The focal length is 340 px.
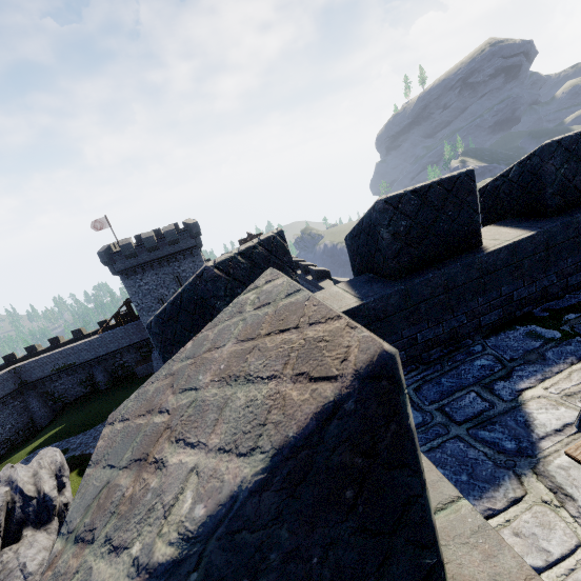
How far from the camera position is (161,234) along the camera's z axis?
50810mm

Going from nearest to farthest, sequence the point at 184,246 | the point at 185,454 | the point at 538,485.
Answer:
1. the point at 185,454
2. the point at 538,485
3. the point at 184,246

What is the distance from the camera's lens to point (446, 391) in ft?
11.3

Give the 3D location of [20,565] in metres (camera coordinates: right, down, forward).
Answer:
(-13.48, 13.82, 16.91)

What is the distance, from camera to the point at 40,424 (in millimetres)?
44067

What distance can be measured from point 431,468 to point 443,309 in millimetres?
2796

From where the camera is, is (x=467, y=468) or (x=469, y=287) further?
(x=469, y=287)

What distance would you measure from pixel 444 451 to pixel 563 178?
4.04 metres

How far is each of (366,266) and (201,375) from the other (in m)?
3.54

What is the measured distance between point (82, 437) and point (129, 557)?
138 ft

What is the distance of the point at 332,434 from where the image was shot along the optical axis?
78 centimetres

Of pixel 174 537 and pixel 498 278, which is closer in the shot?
pixel 174 537

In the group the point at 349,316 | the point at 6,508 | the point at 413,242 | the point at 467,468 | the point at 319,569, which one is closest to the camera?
the point at 319,569

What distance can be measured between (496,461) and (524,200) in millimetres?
3876

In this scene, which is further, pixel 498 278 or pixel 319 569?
pixel 498 278

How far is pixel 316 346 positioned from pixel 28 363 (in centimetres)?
5475

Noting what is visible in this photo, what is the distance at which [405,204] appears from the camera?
386 centimetres

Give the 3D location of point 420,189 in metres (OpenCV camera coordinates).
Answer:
(1.51, -1.15, 3.87)

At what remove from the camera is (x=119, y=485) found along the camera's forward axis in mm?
1190

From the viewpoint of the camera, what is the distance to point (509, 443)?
8.71 ft

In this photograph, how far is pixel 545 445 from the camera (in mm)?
2540

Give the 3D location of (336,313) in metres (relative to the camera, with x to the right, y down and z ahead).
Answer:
(0.15, 0.07, 1.07)

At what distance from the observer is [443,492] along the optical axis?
1.42 metres
